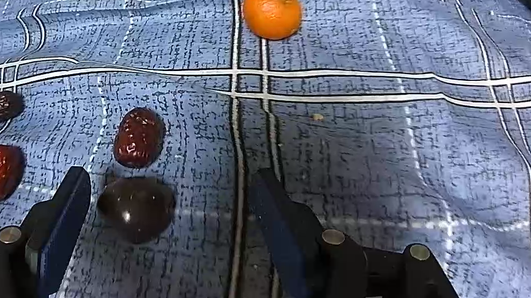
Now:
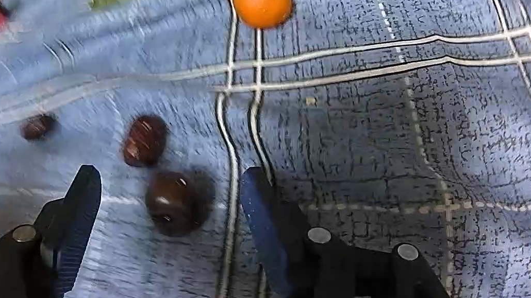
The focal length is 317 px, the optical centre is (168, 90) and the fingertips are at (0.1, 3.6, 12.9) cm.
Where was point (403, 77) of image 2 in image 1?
[403, 107]
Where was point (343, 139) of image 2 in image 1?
[359, 156]
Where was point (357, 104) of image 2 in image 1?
[362, 125]
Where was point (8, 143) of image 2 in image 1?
out of view
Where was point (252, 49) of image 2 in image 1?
[257, 58]
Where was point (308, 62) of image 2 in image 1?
[315, 79]
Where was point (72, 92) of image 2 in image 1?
[46, 72]
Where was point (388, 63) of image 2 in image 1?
[391, 91]
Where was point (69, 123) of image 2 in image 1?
[40, 107]
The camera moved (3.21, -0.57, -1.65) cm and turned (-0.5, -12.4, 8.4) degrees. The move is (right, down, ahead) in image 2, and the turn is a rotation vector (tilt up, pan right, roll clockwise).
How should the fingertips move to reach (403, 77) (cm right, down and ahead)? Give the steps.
Match in image 1: (403, 107)
Lens distortion: too large to triangulate
Depth by eye ≈ 10.9 cm
Right of the camera ≈ 10.1 cm
Down from the camera ≈ -0.5 cm
From the fingertips = (right, down, depth) - fingertips = (10.1, -0.5, 10.9) - (0.1, 3.6, 12.9) = (10.0, -4.1, -2.0) cm
Would the fingertips close on that exact spot? no
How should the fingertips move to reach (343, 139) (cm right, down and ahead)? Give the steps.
Match in image 1: (359, 156)
Lens distortion: too large to triangulate
Depth by eye ≈ 11.2 cm
Right of the camera ≈ 7.0 cm
Down from the camera ≈ 2.0 cm
From the fingertips = (right, down, depth) - fingertips = (7.0, 2.0, 11.2) - (0.1, 3.6, 12.9) = (6.9, -1.6, -1.7) cm
Would the fingertips close on that exact spot? no
